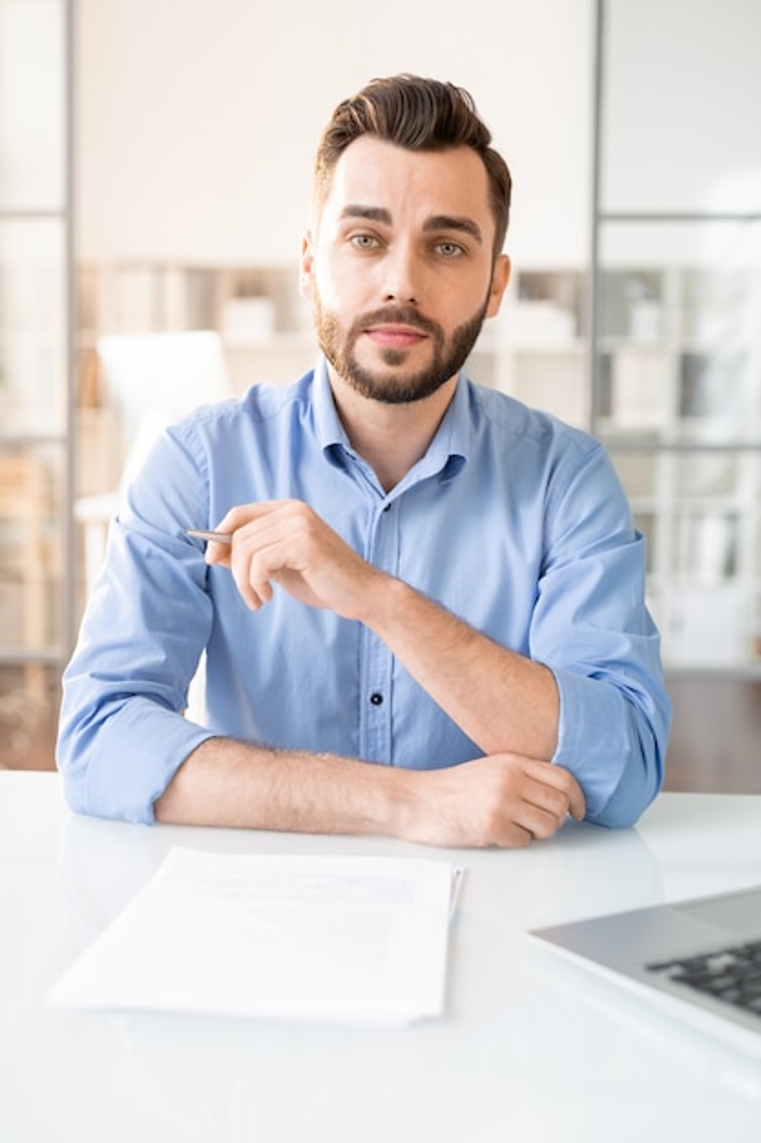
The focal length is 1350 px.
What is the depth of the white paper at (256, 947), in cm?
85.2
